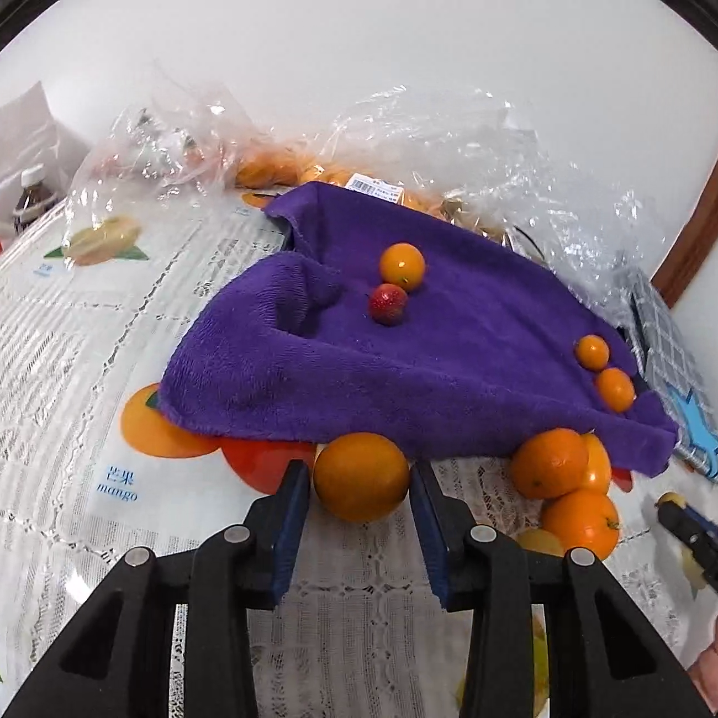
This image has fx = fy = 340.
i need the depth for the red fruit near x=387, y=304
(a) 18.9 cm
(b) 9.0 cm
a
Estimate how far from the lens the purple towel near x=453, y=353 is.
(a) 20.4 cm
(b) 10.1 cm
a
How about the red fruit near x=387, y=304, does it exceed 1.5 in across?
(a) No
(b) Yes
a
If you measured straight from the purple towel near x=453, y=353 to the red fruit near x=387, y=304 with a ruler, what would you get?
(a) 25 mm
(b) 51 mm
b
